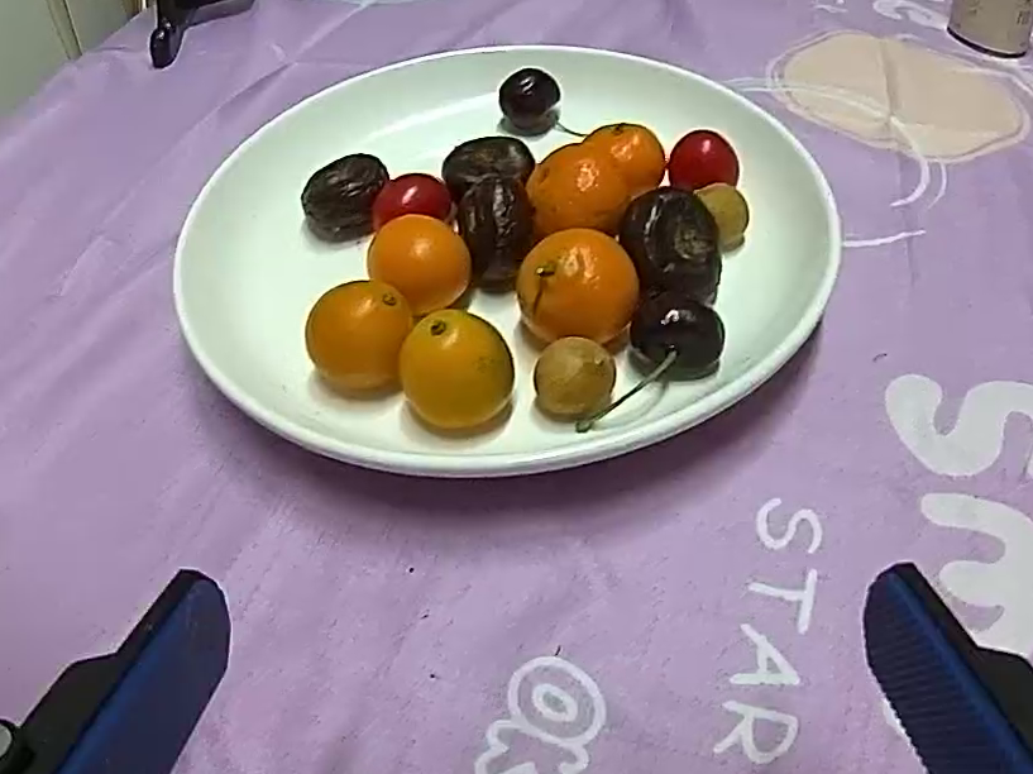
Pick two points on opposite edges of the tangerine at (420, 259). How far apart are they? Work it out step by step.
Real size ≈ 3.8 cm
Endpoints: (379, 228), (463, 292)
Apparent size = √((463 − 379)² + (292 − 228)²) = 106 px
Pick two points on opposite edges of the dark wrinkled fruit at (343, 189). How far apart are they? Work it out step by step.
Real size ≈ 3.8 cm
Endpoints: (327, 238), (356, 153)
Apparent size = √((356 − 327)² + (238 − 153)²) = 90 px
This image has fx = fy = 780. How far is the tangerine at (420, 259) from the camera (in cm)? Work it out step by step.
Depth = focal length × real size / apparent size = 780 × 3.8 / 106 = 28.0 cm
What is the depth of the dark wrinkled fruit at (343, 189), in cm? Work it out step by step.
Depth = focal length × real size / apparent size = 780 × 3.8 / 90 = 32.9 cm
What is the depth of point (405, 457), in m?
0.206
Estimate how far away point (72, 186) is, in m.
0.384
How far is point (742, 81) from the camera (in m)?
0.421
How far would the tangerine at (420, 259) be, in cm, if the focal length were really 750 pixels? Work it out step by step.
Depth = focal length × real size / apparent size = 750 × 3.8 / 106 = 26.9 cm
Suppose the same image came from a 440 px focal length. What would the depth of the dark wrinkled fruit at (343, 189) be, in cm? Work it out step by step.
Depth = focal length × real size / apparent size = 440 × 3.8 / 90 = 18.6 cm
